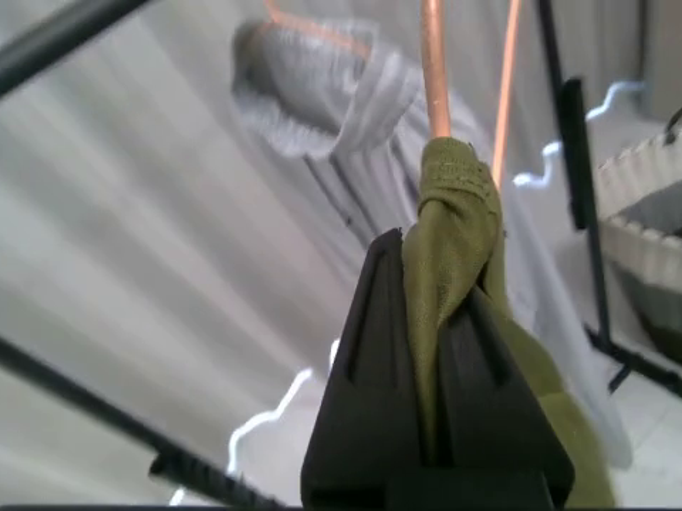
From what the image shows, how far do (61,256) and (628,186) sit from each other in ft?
3.926

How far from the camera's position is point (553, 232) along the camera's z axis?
1.451 meters

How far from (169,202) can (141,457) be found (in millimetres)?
713

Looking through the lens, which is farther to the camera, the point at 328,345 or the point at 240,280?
the point at 328,345

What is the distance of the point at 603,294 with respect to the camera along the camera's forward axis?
38.01 inches

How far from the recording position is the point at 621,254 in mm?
862

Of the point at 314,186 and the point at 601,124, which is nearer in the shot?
the point at 314,186

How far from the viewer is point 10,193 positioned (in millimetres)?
890

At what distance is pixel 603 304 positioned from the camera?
98.9 centimetres

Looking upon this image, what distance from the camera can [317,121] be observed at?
0.500 m

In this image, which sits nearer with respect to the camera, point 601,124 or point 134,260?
point 134,260

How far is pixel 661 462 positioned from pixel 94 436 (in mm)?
1294

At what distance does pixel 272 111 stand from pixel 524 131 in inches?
49.35

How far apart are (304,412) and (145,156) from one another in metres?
0.867

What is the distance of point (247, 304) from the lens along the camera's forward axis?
4.116ft

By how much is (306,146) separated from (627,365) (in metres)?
0.981

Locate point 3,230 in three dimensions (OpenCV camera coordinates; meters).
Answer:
(-0.638, -0.047, 0.907)

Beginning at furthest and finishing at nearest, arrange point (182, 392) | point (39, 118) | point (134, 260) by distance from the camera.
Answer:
1. point (182, 392)
2. point (134, 260)
3. point (39, 118)

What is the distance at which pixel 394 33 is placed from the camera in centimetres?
115.9

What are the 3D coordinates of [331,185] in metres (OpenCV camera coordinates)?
(-0.009, -0.079, 0.520)

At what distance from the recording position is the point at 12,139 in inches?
33.84

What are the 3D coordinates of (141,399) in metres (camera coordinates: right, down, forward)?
(-0.504, 0.366, 1.196)

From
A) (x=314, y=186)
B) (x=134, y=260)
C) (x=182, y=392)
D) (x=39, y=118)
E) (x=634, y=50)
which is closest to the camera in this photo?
(x=314, y=186)
